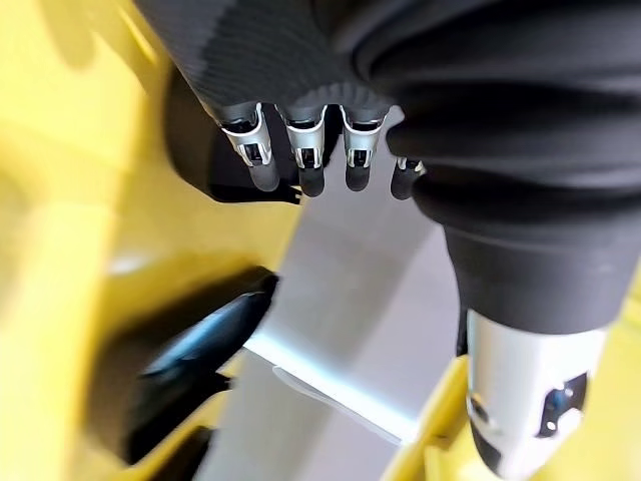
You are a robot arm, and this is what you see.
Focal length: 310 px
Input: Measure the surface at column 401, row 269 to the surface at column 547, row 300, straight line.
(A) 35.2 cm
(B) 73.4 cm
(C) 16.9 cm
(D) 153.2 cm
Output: B
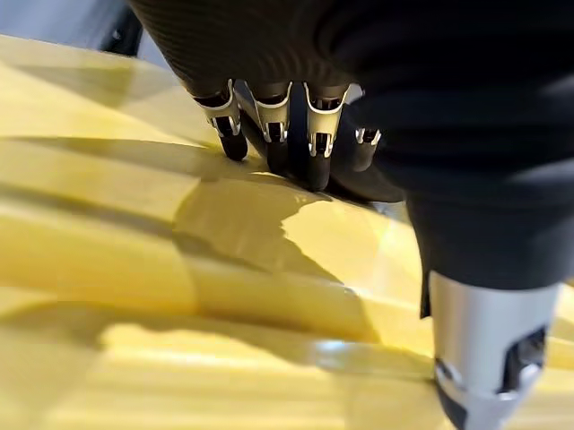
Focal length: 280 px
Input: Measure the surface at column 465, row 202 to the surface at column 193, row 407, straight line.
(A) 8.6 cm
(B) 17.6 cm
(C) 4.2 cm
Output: A
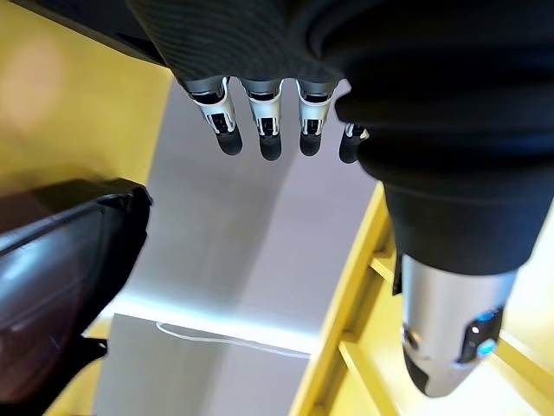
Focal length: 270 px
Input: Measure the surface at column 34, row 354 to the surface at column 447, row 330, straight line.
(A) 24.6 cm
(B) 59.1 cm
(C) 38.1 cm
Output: A
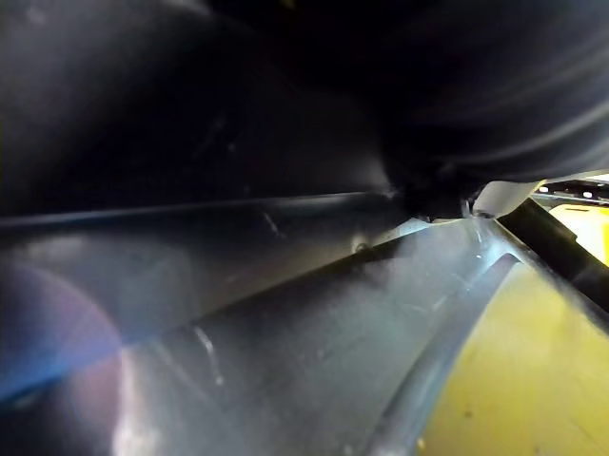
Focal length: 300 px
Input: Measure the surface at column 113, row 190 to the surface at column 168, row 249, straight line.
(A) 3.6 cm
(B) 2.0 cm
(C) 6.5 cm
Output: B
